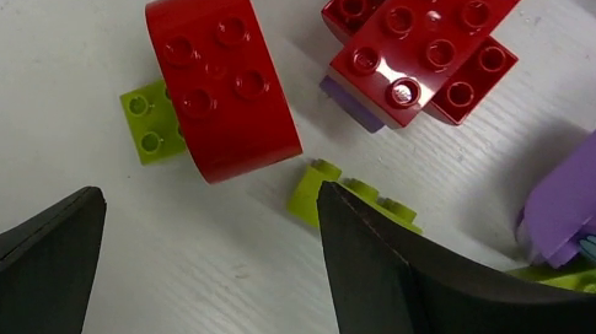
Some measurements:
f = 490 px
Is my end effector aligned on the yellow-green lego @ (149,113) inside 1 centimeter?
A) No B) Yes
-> A
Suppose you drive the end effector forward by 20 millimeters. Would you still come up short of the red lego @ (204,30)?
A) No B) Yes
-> B
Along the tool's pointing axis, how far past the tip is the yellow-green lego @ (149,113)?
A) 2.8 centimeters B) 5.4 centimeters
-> B
